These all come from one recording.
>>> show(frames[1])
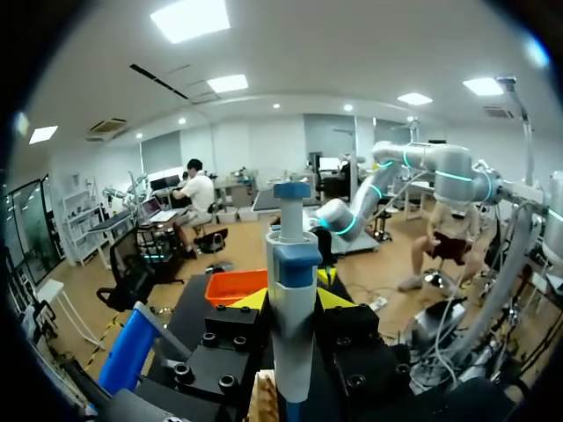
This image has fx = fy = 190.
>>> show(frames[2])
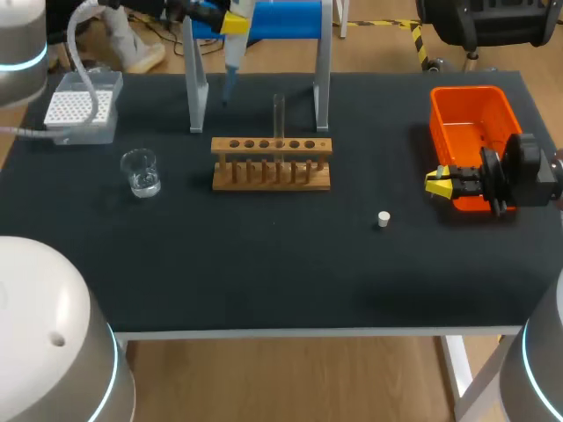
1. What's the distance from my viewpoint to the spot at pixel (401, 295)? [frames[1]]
1.52 m.
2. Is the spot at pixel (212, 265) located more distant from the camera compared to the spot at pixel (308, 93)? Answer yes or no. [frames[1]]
No.
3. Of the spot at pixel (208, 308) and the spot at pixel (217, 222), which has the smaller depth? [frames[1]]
The spot at pixel (208, 308).
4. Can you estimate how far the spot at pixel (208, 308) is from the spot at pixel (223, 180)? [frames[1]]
4.42 m.
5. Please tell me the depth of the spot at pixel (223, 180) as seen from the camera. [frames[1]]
4.55 m.
